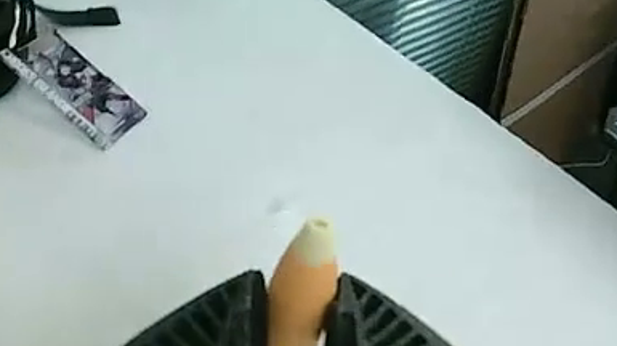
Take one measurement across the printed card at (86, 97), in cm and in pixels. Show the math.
Real size ≈ 9.6 cm
Endpoints: (29, 44), (125, 133)
Size in pixels = √((125 − 29)² + (133 − 44)²) = 131 px
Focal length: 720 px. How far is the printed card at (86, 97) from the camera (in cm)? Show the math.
Depth = focal length × real size / size in pixels = 720 × 9.6 / 131 = 52.8 cm
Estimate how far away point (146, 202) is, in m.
0.49
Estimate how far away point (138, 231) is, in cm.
46.9
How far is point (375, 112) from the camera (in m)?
0.58
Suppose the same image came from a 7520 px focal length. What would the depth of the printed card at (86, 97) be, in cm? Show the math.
Depth = focal length × real size / size in pixels = 7520 × 9.6 / 131 = 551.1 cm
